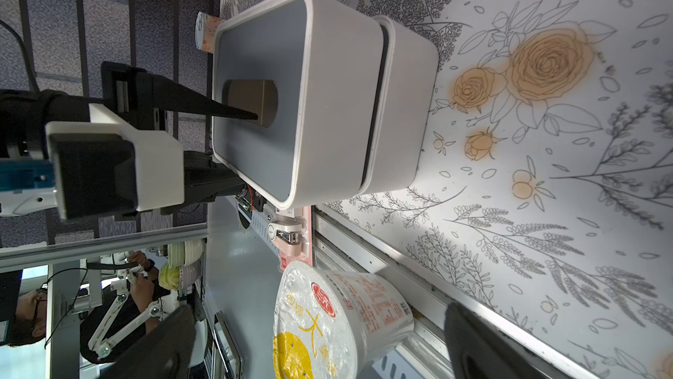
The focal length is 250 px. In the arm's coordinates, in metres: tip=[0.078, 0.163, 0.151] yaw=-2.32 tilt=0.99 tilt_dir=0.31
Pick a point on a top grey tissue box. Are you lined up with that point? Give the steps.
Top grey tissue box: pixel (338, 101)
Where the gripper would land if it went straight down: (482, 244)
Error right in the image ≈ -0.041 m
Error up in the image ≈ 0.087 m
Image right, in the arm's axes = (cos(yaw), sin(yaw)) = (cos(-2.32), sin(-2.32)) = (-0.681, -0.732)
Image up, in the arm's axes = (-sin(yaw), cos(yaw)) = (0.732, -0.681)
Move = error right * image right + error up * image up = -0.041 * (-0.681, -0.732) + 0.087 * (0.732, -0.681) = (0.092, -0.029) m
Goal = tip + move = (0.078, 0.163) + (0.092, -0.029) = (0.170, 0.134) m
Distance to move = sqrt(0.092^2 + (-0.029)^2) = 0.096 m
Lined up (within 0.02 m)? 0.096 >= 0.02, so no
